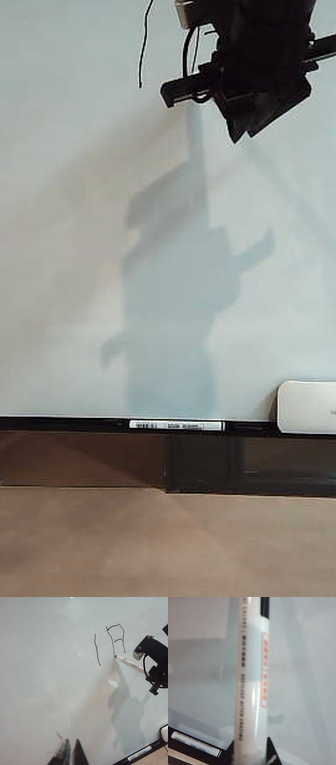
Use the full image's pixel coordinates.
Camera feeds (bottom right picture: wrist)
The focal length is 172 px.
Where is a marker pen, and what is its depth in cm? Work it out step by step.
Location: (250, 678)
Opposite edges: (237, 673), (267, 674)
Span in the image = √((267 − 237)² + (674 − 673)²) = 30 px
Real span ≈ 1.4 cm
Depth = focal length × real span ÷ span in the image = 172 × 1.4 ÷ 30 = 8.0 cm
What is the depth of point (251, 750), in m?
0.076
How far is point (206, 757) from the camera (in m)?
0.363
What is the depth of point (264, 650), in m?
0.081
